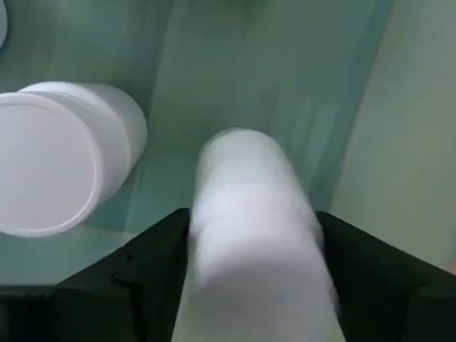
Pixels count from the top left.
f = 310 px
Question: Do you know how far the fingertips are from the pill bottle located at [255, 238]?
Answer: 1.3 in

